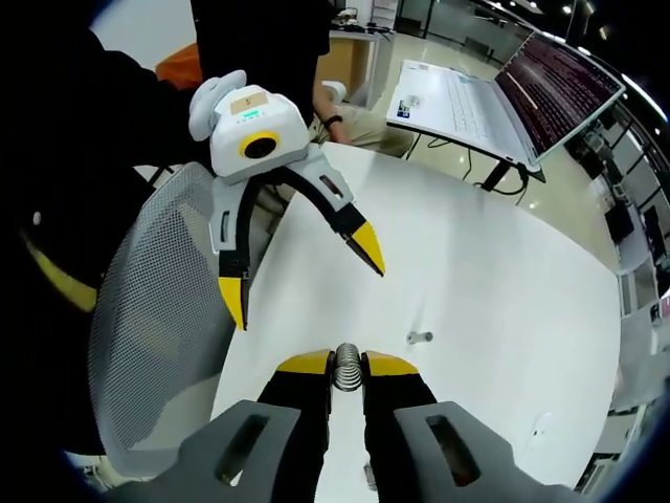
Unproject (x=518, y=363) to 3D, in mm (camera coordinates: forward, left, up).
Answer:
(260, -302, -184)

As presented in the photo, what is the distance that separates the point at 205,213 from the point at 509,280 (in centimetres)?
48.4

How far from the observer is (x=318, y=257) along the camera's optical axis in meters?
0.321

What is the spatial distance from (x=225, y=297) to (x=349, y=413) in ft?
0.703

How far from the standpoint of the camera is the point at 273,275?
0.308m

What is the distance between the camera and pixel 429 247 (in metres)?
0.334

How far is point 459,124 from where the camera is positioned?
0.262m

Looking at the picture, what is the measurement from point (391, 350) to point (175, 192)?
32.8 cm

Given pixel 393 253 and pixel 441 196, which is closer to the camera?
pixel 393 253

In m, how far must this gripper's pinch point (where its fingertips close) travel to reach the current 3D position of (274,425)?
0.083

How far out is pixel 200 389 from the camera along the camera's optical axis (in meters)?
0.241

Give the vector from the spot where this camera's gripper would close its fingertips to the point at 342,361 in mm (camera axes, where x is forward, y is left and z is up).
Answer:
(-13, 5, 4)

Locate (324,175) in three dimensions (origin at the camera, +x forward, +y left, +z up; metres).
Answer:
(0.182, 0.017, 0.070)

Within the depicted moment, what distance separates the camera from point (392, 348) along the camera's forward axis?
0.275m

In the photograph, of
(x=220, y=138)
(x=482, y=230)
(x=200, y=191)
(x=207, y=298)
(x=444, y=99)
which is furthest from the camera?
(x=482, y=230)

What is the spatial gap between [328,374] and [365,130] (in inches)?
29.70

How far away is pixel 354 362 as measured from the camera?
0.365 feet

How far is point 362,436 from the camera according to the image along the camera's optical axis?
22.4 centimetres

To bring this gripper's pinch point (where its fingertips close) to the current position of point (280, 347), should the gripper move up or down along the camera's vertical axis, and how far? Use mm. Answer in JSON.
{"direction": "down", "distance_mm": 59}

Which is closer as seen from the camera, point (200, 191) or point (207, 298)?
point (200, 191)

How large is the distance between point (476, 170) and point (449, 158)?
0.925 ft

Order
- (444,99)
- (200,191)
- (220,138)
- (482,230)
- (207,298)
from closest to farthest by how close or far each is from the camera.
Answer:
(220,138) → (200,191) → (207,298) → (444,99) → (482,230)

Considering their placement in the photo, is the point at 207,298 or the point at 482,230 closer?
the point at 207,298

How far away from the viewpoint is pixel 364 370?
0.094 meters

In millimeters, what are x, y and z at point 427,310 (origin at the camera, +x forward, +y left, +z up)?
(296, -120, -78)

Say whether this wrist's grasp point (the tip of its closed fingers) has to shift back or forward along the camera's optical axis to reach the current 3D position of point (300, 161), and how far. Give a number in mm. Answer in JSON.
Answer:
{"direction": "forward", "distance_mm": 49}

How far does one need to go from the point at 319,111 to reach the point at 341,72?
1287 millimetres
